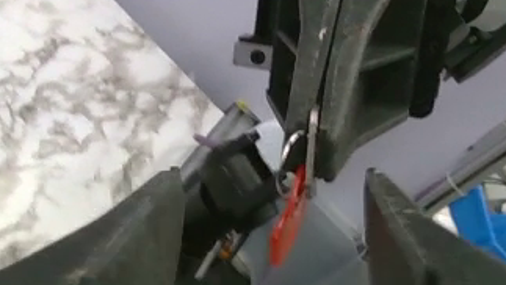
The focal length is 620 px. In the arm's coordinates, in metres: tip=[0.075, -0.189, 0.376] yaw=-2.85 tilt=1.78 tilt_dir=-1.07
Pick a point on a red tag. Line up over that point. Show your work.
Red tag: pixel (296, 199)
Going straight down, the gripper lands: below the picture
Offset right in the picture ≈ 0.007 m
Offset up in the picture ≈ -0.002 m
Picture right, in the arm's axes = (cos(yaw), sin(yaw)) = (cos(-2.85), sin(-2.85)) = (-0.958, -0.287)
Picture up, in the arm's axes = (-sin(yaw), cos(yaw)) = (0.287, -0.958)
Move = offset right · picture right + offset up · picture up = 0.007 · (-0.958, -0.287) + (-0.002) · (0.287, -0.958) = (-0.007, 0.000) m
Target = tip + move = (0.075, -0.189) + (-0.007, 0.000) = (0.068, -0.189) m
Length of the move = √((-0.007)² + 0.000²) = 0.007 m
Lined up before moving (within 0.02 m)? 0.007 < 0.02, so yes
